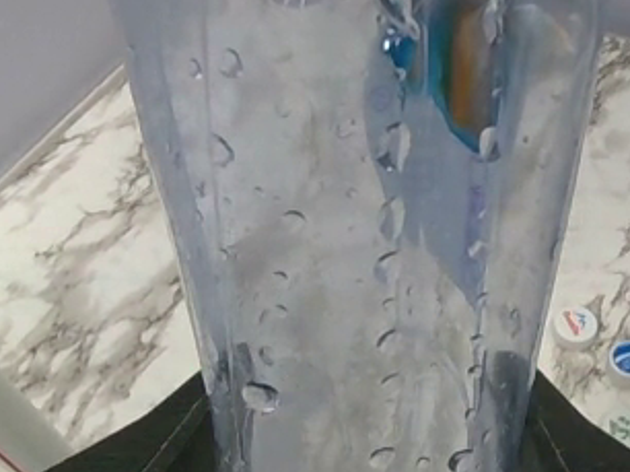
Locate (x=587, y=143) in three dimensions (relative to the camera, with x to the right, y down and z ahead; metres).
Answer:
(0.238, -0.081, 0.684)

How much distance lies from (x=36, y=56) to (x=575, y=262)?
499 mm

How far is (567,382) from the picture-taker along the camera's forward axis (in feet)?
1.786

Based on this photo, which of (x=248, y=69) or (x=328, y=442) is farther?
(x=328, y=442)

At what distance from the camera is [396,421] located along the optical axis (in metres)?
0.099

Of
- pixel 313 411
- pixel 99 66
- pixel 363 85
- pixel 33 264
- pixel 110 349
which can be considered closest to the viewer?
pixel 363 85

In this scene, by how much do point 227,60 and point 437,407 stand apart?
0.164 ft

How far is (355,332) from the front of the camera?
3.58 inches

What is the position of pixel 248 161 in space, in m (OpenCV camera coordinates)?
(-0.006, -0.007, 0.081)

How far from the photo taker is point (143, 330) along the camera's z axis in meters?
0.621

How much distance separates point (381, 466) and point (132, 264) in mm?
582

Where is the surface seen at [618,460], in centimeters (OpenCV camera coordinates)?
(3.5, 2.6, 8.9)

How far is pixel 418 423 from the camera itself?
0.100 metres

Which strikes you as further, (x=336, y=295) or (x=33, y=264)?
(x=33, y=264)

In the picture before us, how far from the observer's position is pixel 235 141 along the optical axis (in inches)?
3.17

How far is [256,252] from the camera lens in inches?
3.40

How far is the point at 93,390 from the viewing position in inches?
23.37

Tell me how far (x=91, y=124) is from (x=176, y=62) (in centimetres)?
72.8

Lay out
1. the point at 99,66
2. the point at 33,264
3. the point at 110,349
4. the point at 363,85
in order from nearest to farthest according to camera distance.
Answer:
the point at 363,85
the point at 110,349
the point at 33,264
the point at 99,66

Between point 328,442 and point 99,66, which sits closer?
point 328,442

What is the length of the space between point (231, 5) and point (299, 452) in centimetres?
5.6

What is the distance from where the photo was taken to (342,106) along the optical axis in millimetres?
77
